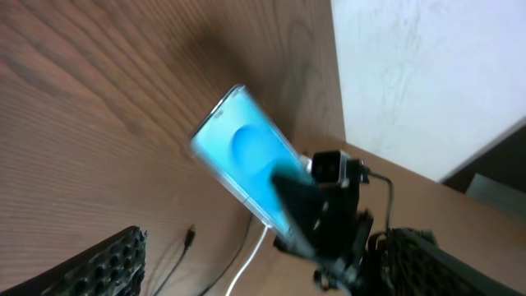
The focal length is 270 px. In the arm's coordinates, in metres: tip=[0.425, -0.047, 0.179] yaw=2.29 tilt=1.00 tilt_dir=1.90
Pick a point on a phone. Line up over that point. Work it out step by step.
Phone: at (240, 144)
Where the gripper would land: (27, 81)
Error right in the picture ≈ 0.080 m
Error up in the picture ≈ -0.058 m
Picture right, in the arm's axes = (cos(yaw), sin(yaw)) = (cos(2.29), sin(2.29)) = (-0.659, 0.752)
Picture up, in the arm's axes = (-sin(yaw), cos(yaw)) = (-0.752, -0.659)
Move = error right · picture right + error up · picture up = 0.080 · (-0.659, 0.752) + (-0.058) · (-0.752, -0.659) = (-0.009, 0.098) m
Goal = tip + move = (0.425, -0.047) + (-0.009, 0.098) = (0.416, 0.051) m
Length of the move = √((-0.009)² + 0.098²) = 0.098 m
Lined up before moving (within 0.02 m)? 0.098 ≥ 0.02, so no
